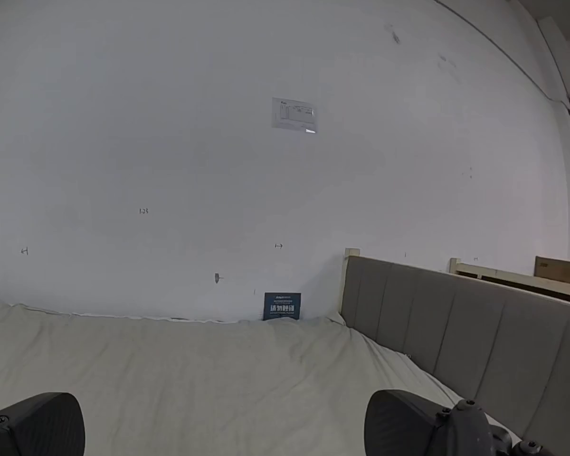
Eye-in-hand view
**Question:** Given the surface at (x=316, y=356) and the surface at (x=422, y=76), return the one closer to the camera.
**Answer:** the surface at (x=316, y=356)

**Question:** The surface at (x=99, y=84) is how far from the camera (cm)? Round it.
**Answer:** 99 cm

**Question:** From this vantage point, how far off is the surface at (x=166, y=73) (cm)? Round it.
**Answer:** 109 cm

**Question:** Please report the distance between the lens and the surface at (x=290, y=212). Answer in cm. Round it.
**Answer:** 125 cm

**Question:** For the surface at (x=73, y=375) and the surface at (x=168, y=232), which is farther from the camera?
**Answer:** the surface at (x=168, y=232)

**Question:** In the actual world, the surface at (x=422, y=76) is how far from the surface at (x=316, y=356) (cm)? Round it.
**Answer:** 185 cm

